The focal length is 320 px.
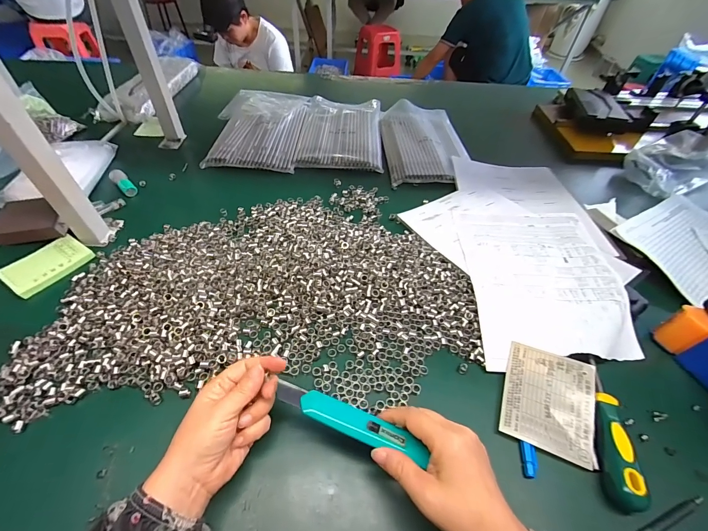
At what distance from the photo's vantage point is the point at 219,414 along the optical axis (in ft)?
0.881

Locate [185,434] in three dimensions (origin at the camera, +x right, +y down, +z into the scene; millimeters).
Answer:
(-139, 140, 267)

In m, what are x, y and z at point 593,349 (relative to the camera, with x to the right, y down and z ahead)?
(0.290, 0.101, 0.392)

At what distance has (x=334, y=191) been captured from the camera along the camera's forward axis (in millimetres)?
618

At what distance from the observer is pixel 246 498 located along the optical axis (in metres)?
0.294

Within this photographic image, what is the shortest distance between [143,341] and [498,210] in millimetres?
574

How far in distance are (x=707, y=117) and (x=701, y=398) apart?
0.844 meters

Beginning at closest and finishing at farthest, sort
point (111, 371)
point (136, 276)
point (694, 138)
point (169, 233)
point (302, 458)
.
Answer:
point (302, 458), point (111, 371), point (136, 276), point (169, 233), point (694, 138)

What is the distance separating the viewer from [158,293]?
0.418 metres

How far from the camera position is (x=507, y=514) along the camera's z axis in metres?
0.232

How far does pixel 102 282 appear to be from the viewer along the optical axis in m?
0.435

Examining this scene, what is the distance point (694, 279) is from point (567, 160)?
0.389m

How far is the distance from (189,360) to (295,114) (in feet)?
2.119

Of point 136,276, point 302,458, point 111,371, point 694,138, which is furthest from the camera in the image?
point 694,138

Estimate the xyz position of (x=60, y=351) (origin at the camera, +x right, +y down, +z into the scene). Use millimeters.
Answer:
(-338, 99, 373)

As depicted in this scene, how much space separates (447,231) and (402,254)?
103 millimetres

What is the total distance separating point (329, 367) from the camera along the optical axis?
37.4 cm

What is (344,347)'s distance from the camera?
0.395 meters

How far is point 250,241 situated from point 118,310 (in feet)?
0.634

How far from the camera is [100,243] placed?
498mm

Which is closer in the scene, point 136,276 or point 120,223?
point 136,276

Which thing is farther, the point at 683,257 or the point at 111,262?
the point at 683,257

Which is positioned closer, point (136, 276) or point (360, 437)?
point (360, 437)
